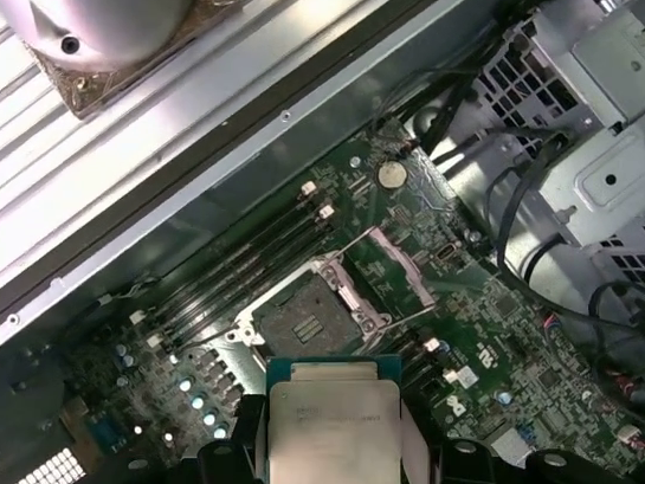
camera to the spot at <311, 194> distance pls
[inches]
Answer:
12.9
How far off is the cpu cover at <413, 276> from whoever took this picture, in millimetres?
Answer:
336
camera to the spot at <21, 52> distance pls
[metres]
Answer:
0.361
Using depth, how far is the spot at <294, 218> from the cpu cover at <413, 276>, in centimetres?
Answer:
9.4
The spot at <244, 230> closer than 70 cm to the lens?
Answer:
Yes
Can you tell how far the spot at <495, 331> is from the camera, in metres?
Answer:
0.336
